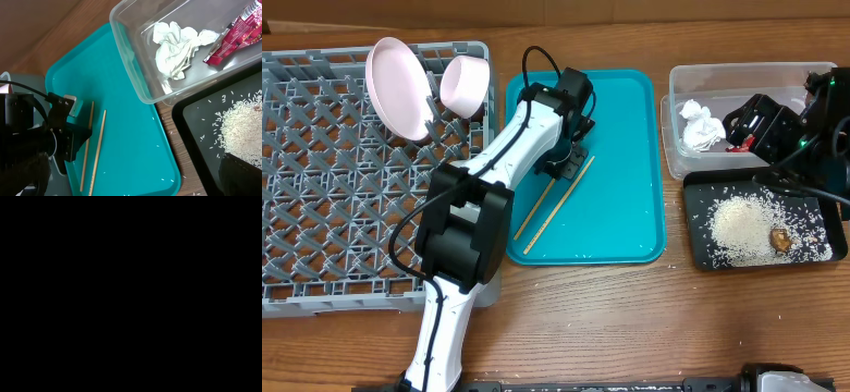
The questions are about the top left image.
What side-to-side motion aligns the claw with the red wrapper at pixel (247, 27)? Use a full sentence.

The arm's lateral step to align the jaws with the red wrapper at pixel (247, 27) is 7.1 in right.

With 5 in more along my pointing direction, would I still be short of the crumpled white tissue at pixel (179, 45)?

yes

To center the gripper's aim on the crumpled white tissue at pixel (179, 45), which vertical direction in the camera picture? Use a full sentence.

Judging by the wrist camera, the tool tip reaches alignment with the crumpled white tissue at pixel (179, 45) by moving up.

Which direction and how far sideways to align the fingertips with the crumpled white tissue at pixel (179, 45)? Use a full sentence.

Taken left-right from the claw, the crumpled white tissue at pixel (179, 45) is located 3.2 in right.

